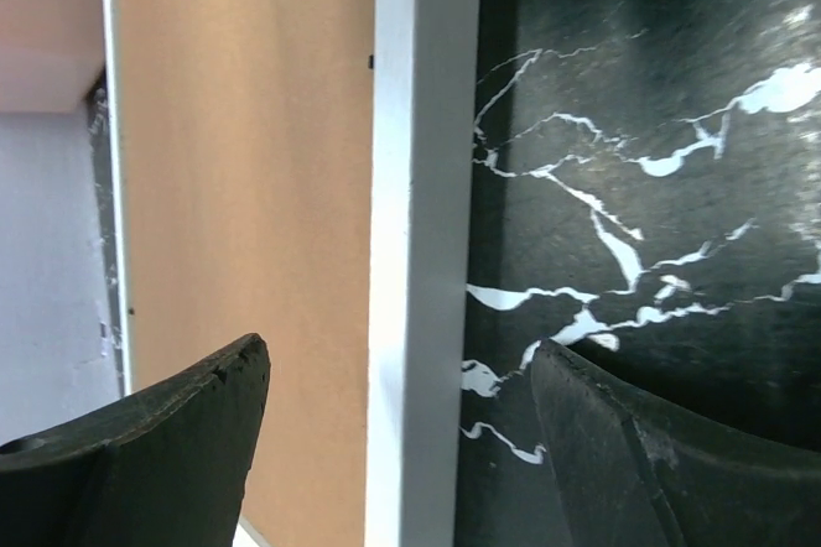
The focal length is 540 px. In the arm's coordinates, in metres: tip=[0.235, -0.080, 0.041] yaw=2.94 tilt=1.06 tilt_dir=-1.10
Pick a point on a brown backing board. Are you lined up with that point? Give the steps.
Brown backing board: at (242, 52)
Where the gripper would land if lowered straight down: (450, 333)
Gap right in the image ≈ -0.133 m
Gap up in the image ≈ 0.111 m
Image right, in the arm's axes = (cos(yaw), sin(yaw)) = (cos(2.94), sin(2.94)) = (-0.980, 0.200)
Image up, in the arm's axes = (-sin(yaw), cos(yaw)) = (-0.200, -0.980)
Move = gap right * image right + gap up * image up = -0.133 * (-0.980, 0.200) + 0.111 * (-0.200, -0.980) = (0.108, -0.135) m
Target = tip + move = (0.235, -0.080) + (0.108, -0.135) = (0.343, -0.215) m
Distance to move = sqrt(0.108^2 + (-0.135)^2) = 0.173 m
Lined up (within 0.02 m)? 0.173 >= 0.02, so no
